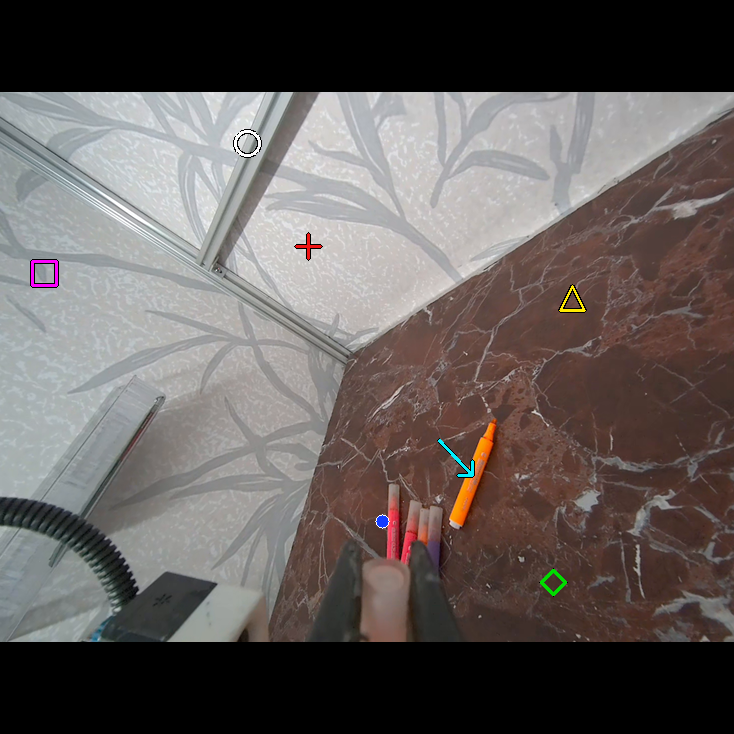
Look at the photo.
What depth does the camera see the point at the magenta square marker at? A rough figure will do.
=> about 611 mm
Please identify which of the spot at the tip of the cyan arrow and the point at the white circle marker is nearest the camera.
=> the spot at the tip of the cyan arrow
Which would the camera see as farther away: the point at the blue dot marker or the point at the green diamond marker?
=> the point at the blue dot marker
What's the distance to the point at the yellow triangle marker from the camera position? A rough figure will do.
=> about 390 mm
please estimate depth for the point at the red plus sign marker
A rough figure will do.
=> about 678 mm
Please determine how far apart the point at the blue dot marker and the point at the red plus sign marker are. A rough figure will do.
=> about 496 mm
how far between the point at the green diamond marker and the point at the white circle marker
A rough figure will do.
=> about 630 mm
